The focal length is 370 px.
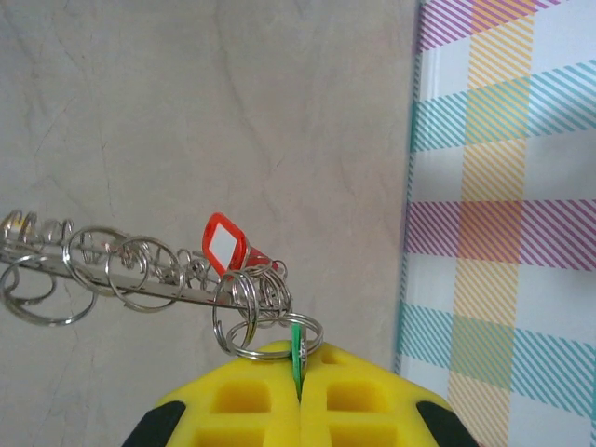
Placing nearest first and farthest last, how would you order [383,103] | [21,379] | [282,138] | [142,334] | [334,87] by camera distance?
[21,379] < [142,334] < [282,138] < [334,87] < [383,103]

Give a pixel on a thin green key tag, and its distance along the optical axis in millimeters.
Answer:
(297, 346), 79 millimeters

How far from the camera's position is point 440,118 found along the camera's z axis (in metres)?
0.60

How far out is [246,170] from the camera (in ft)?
1.36

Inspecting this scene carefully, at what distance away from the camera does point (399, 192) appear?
59.6 cm

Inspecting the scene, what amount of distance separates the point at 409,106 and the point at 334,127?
0.616 ft

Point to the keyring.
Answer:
(122, 280)

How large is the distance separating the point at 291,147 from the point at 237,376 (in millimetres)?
400

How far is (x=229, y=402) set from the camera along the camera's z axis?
0.07 m

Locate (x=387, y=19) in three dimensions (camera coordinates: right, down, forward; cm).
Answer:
(14.7, -32.1, 56.6)

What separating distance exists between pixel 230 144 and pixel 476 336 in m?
0.45

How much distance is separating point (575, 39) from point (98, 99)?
0.57 meters

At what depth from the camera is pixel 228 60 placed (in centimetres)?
39.4

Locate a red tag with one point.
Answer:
[225,244]

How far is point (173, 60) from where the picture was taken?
0.36m

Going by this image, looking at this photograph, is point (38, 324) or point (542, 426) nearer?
point (38, 324)

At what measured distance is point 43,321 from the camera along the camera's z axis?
11.59 inches

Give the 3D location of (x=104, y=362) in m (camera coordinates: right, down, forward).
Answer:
(-0.171, 0.125, 0.328)

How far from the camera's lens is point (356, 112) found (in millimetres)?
526

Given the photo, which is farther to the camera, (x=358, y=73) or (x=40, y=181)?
(x=358, y=73)
